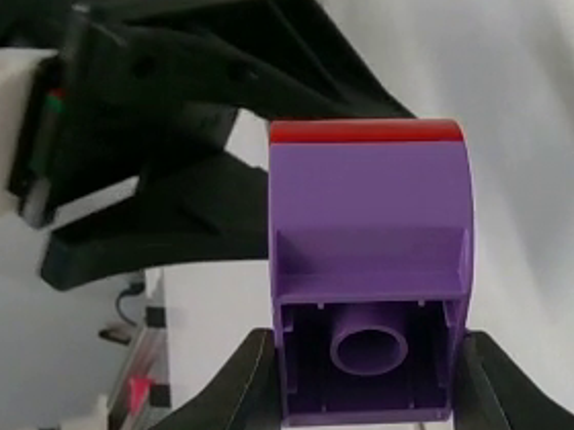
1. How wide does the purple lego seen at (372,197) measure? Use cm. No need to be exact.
For the purple lego seen at (372,197), the width is 3 centimetres.
